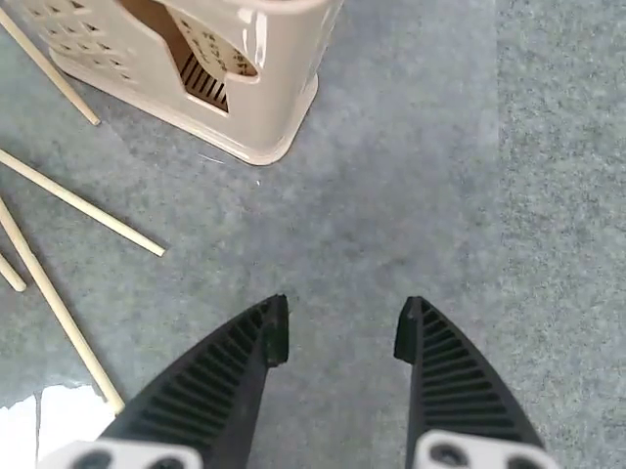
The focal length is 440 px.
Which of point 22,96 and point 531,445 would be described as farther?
point 22,96

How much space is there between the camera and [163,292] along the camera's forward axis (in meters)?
0.248

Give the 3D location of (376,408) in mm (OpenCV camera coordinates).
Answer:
(32, 103, 262)

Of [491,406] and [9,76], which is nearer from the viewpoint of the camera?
[491,406]

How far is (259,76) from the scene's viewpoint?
0.147 m

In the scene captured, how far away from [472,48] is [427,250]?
137 mm

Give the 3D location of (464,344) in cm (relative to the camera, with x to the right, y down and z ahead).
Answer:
(3.4, 2.6, 10.6)

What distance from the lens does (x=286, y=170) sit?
10.40 inches

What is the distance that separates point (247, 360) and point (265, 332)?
0.044 feet

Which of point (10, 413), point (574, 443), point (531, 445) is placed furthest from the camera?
point (574, 443)

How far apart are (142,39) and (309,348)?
17.8 centimetres

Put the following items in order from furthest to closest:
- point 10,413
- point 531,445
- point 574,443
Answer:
point 574,443, point 10,413, point 531,445

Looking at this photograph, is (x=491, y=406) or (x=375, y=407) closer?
(x=491, y=406)

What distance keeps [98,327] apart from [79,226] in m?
0.057

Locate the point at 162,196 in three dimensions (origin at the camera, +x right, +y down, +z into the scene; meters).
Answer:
(-0.091, -0.022, 0.252)

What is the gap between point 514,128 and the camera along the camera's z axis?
11.43 inches

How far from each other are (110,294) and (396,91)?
8.20 inches

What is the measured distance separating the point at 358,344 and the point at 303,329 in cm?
3.4

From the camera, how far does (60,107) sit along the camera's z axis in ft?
0.809

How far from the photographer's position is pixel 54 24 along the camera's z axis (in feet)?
0.631

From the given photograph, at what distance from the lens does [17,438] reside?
23.0 cm

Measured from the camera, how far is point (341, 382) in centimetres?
26.0

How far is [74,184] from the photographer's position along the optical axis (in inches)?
9.63
